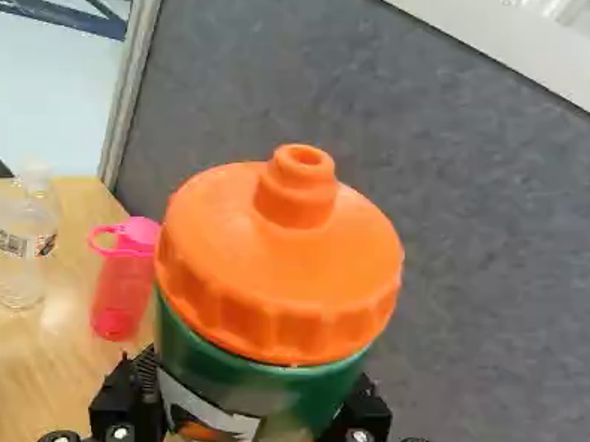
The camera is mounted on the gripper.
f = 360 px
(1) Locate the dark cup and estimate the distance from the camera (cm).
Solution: not visible
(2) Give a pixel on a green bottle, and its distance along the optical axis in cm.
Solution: <229, 412>, 8.6 centimetres
